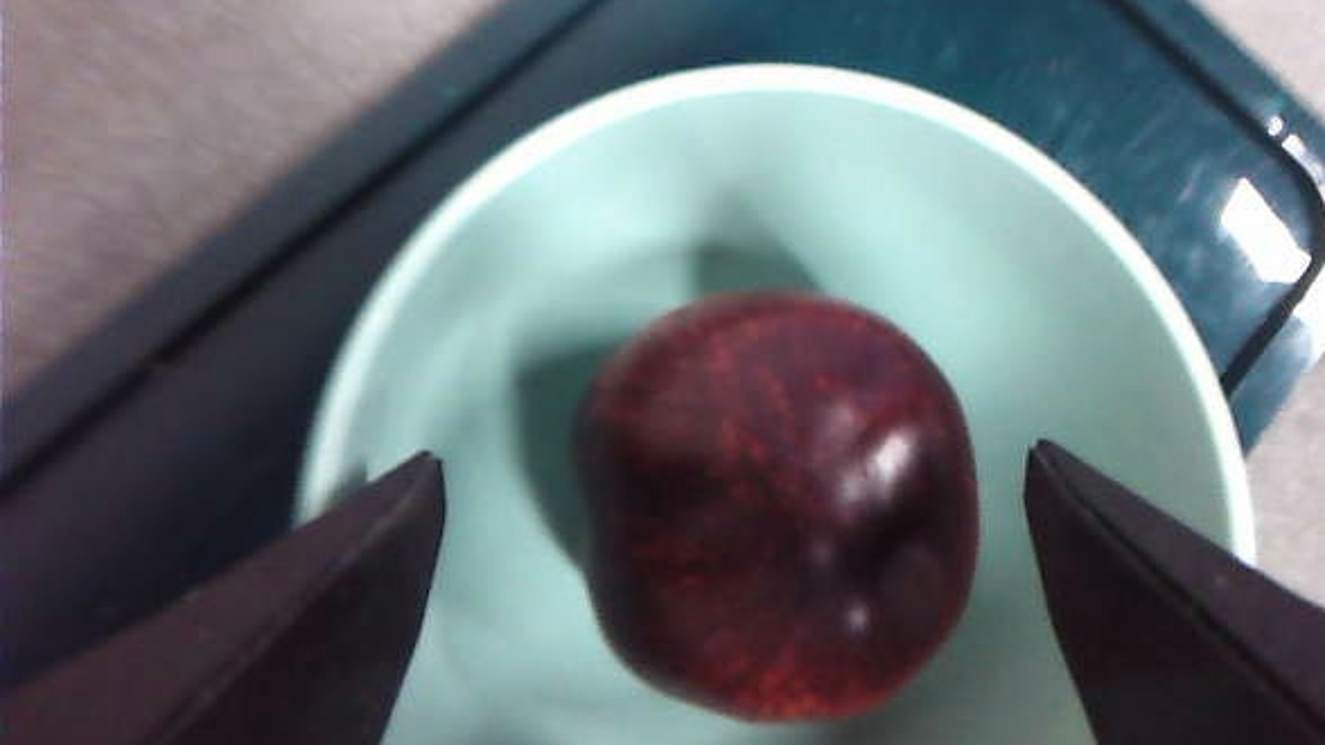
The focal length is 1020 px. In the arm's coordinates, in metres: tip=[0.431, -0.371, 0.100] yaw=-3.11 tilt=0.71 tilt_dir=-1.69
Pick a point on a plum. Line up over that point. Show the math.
Plum: at (782, 506)
Going straight down, the gripper lands at: (747, 475)
Offset right in the image ≈ 0.003 m
Offset up in the image ≈ -0.003 m
Image right, in the arm's axes = (cos(yaw), sin(yaw)) = (cos(-3.11), sin(-3.11)) = (-1.000, -0.032)
Image up, in the arm's axes = (-sin(yaw), cos(yaw)) = (0.032, -1.000)
Move = offset right × image right + offset up × image up = 0.003 × (-1.000, -0.032) + (-0.003) × (0.032, -1.000) = (-0.003, 0.003) m
New position = tip + move = (0.431, -0.371) + (-0.003, 0.003) = (0.428, -0.368) m
Distance to move = √((-0.003)² + 0.003²) = 0.004 m
Lined up before moving (within 0.02 m)? 0.004 < 0.02, so yes
